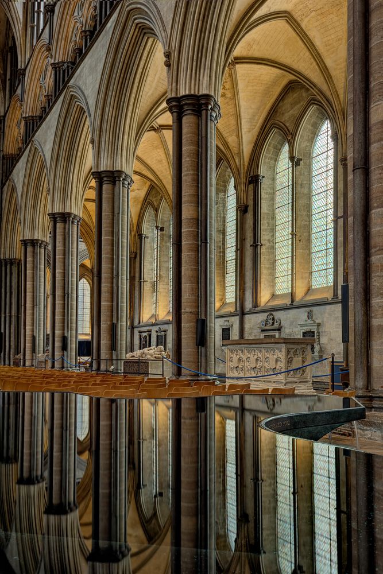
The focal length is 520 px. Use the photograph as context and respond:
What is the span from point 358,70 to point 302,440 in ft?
14.2

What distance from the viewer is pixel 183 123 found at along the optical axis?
12.2m

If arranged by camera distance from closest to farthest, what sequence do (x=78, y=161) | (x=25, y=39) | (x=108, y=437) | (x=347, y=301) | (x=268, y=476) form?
(x=268, y=476)
(x=108, y=437)
(x=347, y=301)
(x=78, y=161)
(x=25, y=39)

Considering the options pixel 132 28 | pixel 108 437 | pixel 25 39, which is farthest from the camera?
pixel 25 39

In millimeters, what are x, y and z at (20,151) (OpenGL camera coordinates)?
(-9700, 7698, -29703)

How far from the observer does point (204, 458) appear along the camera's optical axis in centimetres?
320

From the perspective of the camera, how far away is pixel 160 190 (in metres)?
26.9

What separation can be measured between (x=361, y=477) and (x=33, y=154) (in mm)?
26632

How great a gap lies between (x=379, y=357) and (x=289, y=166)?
615 inches

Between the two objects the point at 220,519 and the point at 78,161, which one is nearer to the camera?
the point at 220,519

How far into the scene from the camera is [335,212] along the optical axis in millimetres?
17094

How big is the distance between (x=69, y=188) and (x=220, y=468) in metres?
20.9

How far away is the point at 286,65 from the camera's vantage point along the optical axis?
1728 centimetres

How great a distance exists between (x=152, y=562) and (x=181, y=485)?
40.3 inches

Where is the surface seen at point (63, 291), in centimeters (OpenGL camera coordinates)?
(-533, -20, -2180)

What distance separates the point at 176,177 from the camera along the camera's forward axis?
12.3m

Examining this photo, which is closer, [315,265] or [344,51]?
[344,51]

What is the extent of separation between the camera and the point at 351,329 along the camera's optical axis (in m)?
6.02

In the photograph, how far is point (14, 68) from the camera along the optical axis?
109ft

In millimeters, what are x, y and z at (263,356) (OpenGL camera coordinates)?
(1530, -1475, -11078)

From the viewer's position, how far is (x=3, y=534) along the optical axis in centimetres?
187

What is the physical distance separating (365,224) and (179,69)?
838cm
